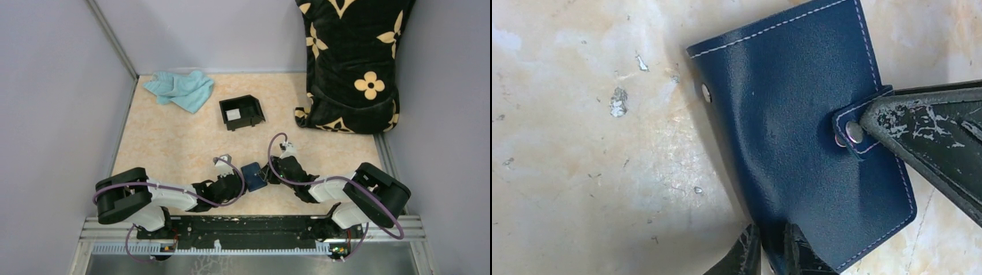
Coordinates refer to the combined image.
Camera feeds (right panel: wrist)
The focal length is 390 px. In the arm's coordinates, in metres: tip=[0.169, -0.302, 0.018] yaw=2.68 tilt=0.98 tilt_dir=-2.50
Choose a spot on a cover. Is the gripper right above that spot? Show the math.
Cover: at (797, 121)
Going straight down, the gripper lands at: (760, 230)
Gap right in the image ≈ 0.005 m
Gap up in the image ≈ 0.042 m
Image right, in the arm's axes = (cos(yaw), sin(yaw)) = (cos(2.68), sin(2.68)) = (-0.895, 0.445)
Image up, in the arm's axes = (-sin(yaw), cos(yaw)) = (-0.445, -0.895)
Move = gap right × image right + gap up × image up = 0.005 × (-0.895, 0.445) + 0.042 × (-0.445, -0.895) = (-0.023, -0.035) m
Goal = tip + move = (0.169, -0.302) + (-0.023, -0.035) = (0.146, -0.337) m
Distance to move = √((-0.023)² + (-0.035)²) = 0.042 m
Lined up (within 0.02 m)? 0.042 ≥ 0.02, so no
